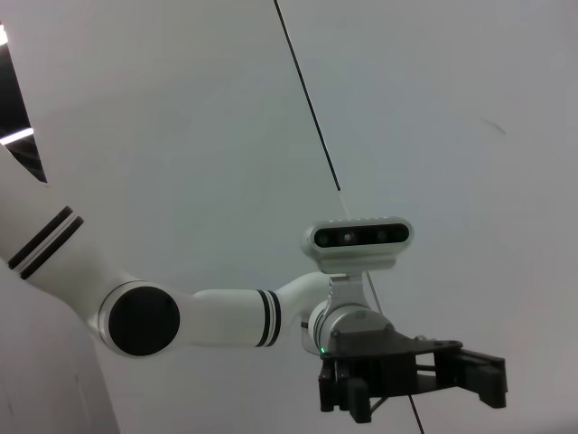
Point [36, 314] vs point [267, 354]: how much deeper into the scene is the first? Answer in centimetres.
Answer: 151.0 centimetres
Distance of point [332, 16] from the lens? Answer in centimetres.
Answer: 77.7 centimetres
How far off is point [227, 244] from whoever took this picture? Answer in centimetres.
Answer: 75.8 centimetres
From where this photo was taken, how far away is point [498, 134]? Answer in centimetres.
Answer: 76.2 centimetres
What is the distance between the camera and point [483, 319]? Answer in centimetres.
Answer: 76.1 centimetres
